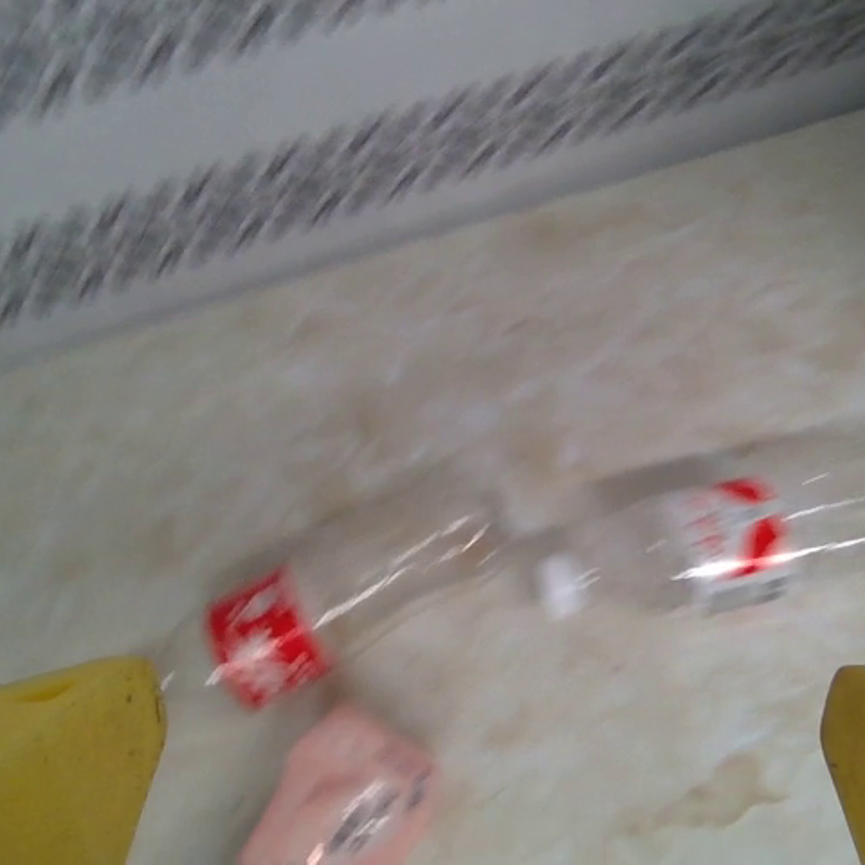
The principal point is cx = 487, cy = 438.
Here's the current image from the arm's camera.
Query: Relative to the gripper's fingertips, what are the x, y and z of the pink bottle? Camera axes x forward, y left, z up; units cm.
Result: (20.9, 5.9, -12.0)
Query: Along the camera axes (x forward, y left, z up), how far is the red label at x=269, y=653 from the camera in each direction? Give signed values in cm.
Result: (34.5, 10.6, -10.5)
